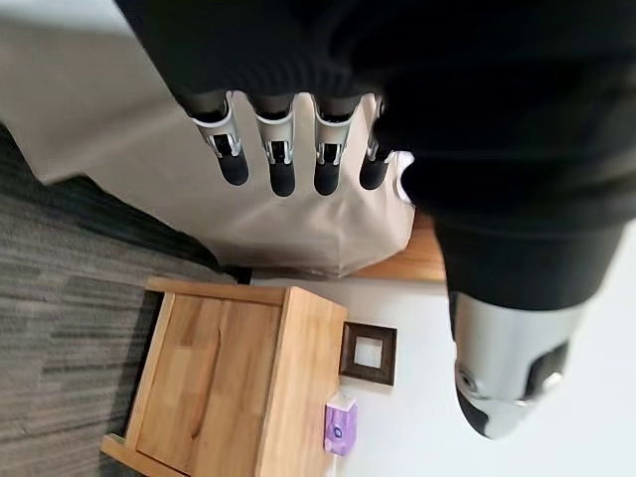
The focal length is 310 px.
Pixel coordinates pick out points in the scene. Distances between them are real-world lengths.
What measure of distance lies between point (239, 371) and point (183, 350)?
15.4cm

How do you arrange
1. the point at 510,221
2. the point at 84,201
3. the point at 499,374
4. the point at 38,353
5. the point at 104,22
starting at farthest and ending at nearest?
1. the point at 84,201
2. the point at 38,353
3. the point at 104,22
4. the point at 499,374
5. the point at 510,221

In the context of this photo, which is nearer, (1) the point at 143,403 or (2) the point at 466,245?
(2) the point at 466,245

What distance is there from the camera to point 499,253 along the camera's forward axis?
2.75 inches

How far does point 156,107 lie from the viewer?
275mm

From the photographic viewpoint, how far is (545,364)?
0.091m

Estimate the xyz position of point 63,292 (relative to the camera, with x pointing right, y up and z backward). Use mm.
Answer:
(-500, -68, -594)

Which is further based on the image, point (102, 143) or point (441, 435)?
point (441, 435)

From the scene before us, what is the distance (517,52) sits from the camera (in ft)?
0.157

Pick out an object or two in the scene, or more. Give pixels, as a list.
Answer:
- tan sheet (118, 149)

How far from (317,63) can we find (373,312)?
822 millimetres

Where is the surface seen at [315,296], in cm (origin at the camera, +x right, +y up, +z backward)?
(-2.0, -8.6, -67.1)

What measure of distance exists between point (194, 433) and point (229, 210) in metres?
0.426

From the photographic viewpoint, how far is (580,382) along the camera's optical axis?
647 mm

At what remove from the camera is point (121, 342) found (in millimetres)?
703

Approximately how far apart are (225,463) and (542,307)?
24.68 inches

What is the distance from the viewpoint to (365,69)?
0.061 metres

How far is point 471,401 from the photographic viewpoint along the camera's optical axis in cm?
11.4
